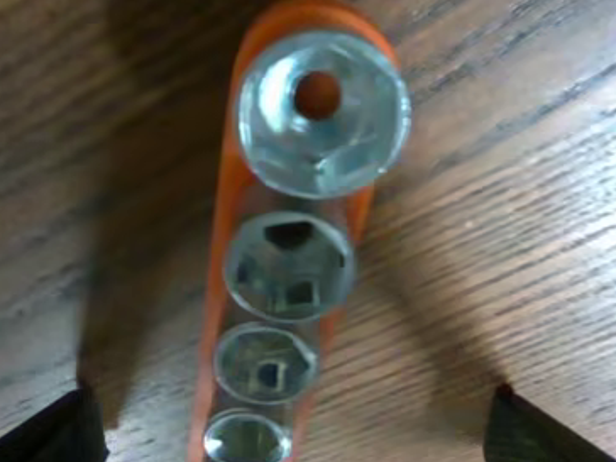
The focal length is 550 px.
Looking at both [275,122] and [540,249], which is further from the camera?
[540,249]

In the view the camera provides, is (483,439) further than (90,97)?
Yes

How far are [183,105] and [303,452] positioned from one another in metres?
0.067

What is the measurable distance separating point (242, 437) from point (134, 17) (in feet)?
0.189

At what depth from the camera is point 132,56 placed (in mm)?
67

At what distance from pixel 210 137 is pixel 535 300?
0.055 meters

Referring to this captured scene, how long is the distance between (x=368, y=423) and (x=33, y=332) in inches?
2.33

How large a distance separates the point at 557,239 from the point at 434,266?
0.059ft

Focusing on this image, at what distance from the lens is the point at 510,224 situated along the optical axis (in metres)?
0.079

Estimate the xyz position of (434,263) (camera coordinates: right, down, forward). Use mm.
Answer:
(19, 5, 82)

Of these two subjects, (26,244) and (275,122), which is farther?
(26,244)

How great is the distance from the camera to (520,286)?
8.5 centimetres

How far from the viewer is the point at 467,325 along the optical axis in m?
0.088

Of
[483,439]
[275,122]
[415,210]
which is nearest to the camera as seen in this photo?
[275,122]

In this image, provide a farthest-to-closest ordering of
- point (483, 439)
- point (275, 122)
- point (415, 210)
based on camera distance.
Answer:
point (483, 439), point (415, 210), point (275, 122)

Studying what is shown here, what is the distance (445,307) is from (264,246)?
1.42 inches

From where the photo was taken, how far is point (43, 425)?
7.7 centimetres

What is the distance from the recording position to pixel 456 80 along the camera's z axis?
0.069m

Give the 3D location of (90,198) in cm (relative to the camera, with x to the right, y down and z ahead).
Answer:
(-3.1, -0.5, 7.6)

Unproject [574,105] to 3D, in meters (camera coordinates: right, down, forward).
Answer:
(0.034, -0.016, 0.071)

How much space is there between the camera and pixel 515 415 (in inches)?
3.36

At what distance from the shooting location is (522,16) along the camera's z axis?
0.216 ft

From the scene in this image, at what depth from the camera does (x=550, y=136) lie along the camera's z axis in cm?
7.3
